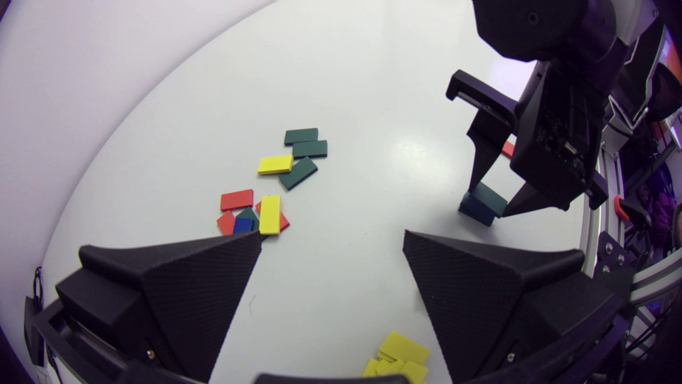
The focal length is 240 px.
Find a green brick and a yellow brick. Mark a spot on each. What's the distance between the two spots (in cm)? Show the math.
Green brick: pixel (299, 135), depth ≈ 30.1 cm
Yellow brick: pixel (275, 164), depth ≈ 27.7 cm
Gap across the image ≈ 4.5 cm
Depth gap = 30.1 - 27.7 = 2.4 cm
Distance = √(gap across the image² + depth gap²) = √(4.5² + 2.4²) = 5.1 cm
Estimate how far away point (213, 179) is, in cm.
29.1
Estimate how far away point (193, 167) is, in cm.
30.9
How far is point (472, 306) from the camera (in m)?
0.05
